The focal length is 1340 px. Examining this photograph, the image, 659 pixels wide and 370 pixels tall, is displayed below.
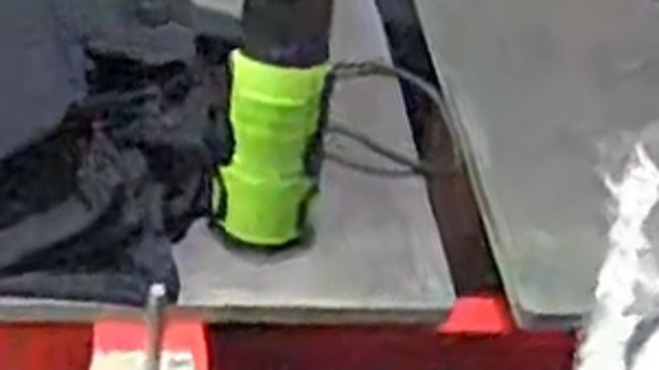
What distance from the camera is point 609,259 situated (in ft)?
3.326

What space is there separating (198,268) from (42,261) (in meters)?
0.121

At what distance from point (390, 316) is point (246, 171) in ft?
0.540

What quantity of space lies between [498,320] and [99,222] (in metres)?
0.322

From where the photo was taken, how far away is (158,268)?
3.248 ft

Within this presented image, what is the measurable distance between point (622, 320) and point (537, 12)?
0.560 meters

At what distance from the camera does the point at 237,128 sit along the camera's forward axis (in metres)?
0.948

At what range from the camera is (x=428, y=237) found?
1065 mm

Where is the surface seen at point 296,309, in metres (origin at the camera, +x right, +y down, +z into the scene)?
(-0.025, 0.095, 1.017)

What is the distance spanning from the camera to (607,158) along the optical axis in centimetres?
115.0

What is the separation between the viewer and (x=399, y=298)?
1012 mm

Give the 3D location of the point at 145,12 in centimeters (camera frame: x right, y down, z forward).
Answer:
(-15.3, -14.4, 111.4)

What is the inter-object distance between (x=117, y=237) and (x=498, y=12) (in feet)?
2.002

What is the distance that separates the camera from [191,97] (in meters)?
1.024

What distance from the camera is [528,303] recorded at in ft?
3.348

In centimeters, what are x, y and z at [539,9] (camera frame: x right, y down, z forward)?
(22.5, -18.7, 145.7)

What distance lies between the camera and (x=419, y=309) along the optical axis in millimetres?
1015

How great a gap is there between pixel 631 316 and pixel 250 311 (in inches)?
11.07
